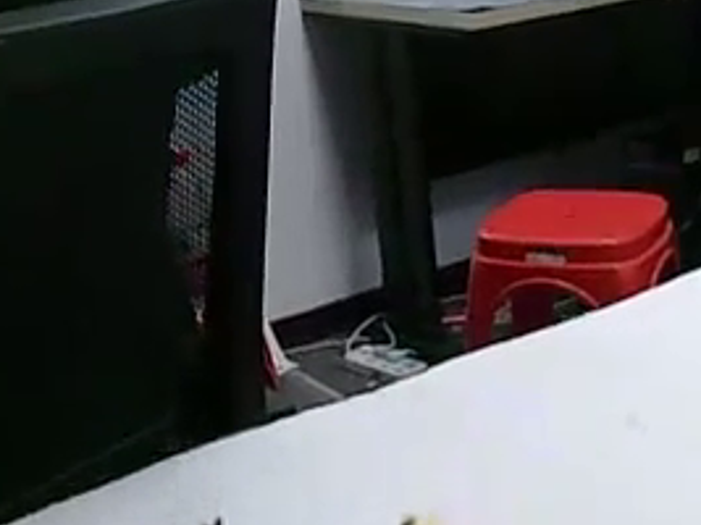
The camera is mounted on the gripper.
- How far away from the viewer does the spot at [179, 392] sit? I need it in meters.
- Approximately 0.687m.
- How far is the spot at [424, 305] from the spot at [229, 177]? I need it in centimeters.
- Approximately 177.7cm.
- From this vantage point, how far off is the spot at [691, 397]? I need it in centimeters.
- Approximately 50.6cm.
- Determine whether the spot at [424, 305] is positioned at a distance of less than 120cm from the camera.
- No.
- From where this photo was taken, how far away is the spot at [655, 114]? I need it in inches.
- Approximately 104.6in.
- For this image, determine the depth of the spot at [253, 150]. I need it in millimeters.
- Approximately 628mm.
